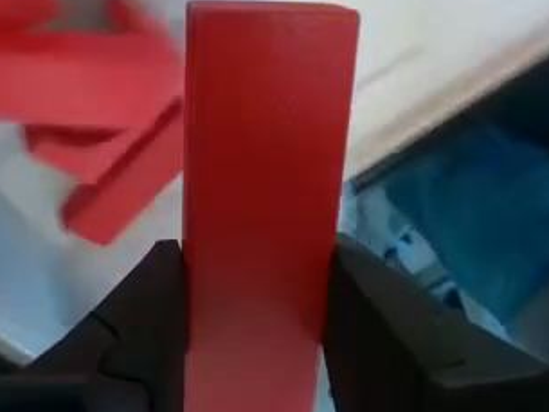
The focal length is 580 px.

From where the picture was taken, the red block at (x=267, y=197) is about 9.0 cm away.
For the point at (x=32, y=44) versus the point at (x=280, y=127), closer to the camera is the point at (x=280, y=127).
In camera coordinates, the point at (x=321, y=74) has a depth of 8.4 cm.
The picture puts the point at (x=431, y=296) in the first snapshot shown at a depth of 8.5 cm.
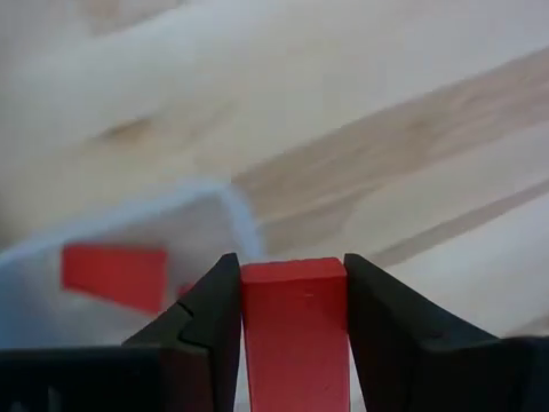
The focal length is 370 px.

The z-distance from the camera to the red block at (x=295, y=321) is 9.4 cm.
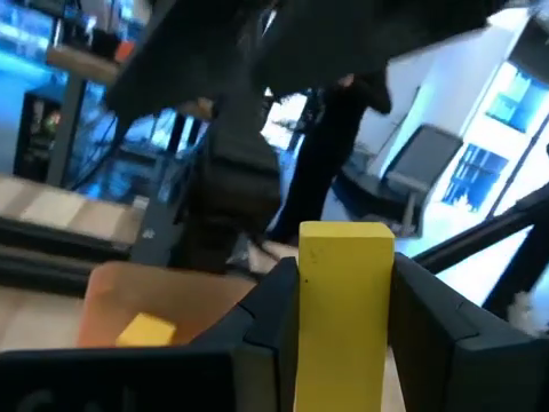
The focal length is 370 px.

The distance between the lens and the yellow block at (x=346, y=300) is 9.5 cm.
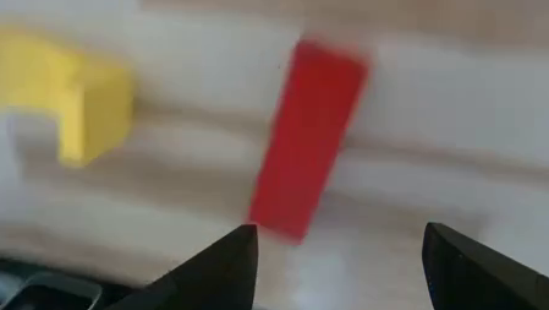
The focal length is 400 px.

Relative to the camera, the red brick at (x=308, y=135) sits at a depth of 13.8 cm.
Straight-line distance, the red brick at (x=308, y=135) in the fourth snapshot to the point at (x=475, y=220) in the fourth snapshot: 7.5 cm.
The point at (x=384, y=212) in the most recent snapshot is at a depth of 15.9 cm.
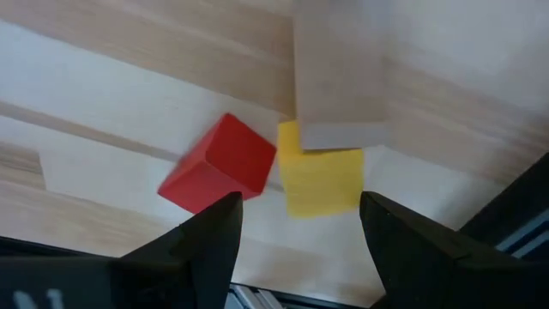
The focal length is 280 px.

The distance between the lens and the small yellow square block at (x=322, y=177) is 10.4 cm.
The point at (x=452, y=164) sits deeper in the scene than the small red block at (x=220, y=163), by 3.1 cm.
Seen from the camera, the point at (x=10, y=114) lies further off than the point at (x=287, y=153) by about 2.2 cm.
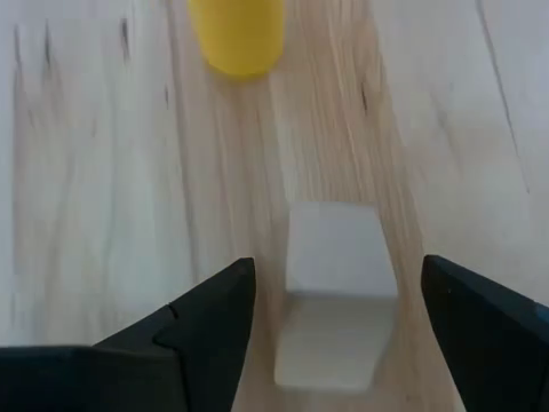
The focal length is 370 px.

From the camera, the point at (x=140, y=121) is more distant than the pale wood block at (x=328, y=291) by 2.0 cm.
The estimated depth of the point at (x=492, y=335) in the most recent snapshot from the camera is 6.9 cm.
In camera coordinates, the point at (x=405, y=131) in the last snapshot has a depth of 13.3 cm.
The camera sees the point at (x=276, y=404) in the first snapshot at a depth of 10.5 cm.
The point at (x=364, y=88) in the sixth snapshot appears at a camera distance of 13.6 cm.
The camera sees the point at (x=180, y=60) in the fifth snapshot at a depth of 11.0 cm.
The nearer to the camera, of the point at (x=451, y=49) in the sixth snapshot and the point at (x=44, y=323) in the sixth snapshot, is the point at (x=44, y=323) in the sixth snapshot.
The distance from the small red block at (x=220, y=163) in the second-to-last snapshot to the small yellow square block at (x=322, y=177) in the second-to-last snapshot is 4.0 cm.
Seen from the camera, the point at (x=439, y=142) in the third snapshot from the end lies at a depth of 13.9 cm.
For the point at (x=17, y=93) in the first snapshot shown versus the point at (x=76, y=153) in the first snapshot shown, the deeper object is the point at (x=76, y=153) in the first snapshot shown.
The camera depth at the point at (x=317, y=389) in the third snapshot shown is 10.0 cm.
